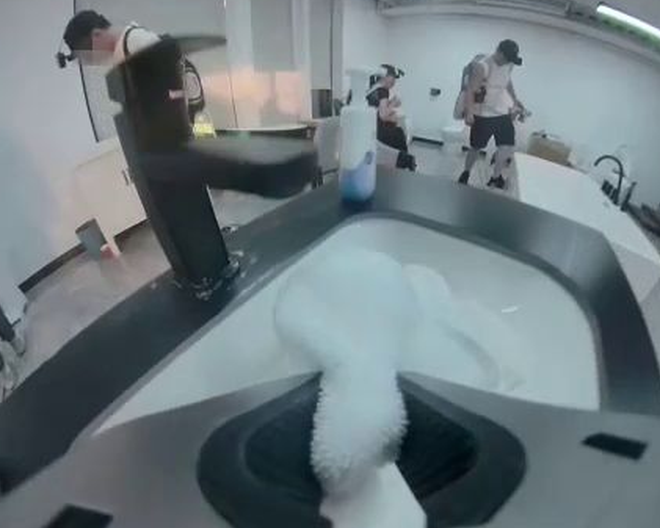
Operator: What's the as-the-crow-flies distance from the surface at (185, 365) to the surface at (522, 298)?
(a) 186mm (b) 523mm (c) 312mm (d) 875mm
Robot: (c) 312mm
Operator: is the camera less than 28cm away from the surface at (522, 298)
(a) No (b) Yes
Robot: (b) Yes
